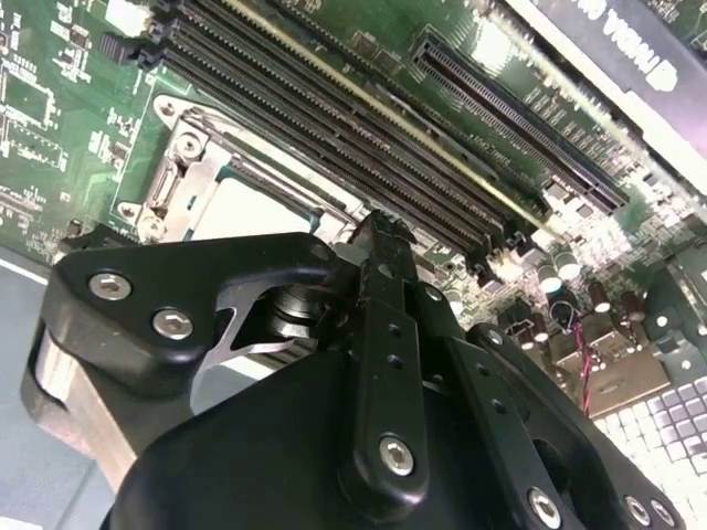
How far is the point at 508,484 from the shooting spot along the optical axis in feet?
0.211

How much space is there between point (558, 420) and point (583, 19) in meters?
0.076

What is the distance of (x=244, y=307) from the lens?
0.095 meters

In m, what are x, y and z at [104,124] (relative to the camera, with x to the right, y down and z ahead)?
(-0.091, -0.051, 0.160)

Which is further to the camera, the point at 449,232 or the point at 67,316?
the point at 449,232

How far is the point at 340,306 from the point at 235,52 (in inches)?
3.44

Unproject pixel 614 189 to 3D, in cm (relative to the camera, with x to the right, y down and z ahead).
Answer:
(8.9, -2.5, 14.6)

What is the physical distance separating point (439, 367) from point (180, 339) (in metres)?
0.055

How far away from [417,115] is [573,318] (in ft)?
0.341

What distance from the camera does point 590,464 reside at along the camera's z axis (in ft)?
0.274

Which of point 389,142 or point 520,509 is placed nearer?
point 520,509

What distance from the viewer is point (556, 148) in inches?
5.39

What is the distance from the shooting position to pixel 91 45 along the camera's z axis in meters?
0.142

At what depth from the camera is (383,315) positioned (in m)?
0.094

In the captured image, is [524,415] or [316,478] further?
[524,415]

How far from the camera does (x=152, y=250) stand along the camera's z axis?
82 millimetres

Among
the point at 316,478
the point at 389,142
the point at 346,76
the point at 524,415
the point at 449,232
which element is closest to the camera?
the point at 316,478

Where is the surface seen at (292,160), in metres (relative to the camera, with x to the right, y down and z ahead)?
(-0.022, -0.037, 0.160)

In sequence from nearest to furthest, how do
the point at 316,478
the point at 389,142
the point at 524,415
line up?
the point at 316,478 < the point at 524,415 < the point at 389,142

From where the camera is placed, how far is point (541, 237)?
6.00 inches

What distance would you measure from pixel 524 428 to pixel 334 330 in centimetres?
4.8

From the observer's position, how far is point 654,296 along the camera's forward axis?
0.181 meters

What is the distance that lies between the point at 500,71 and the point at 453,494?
0.119 meters
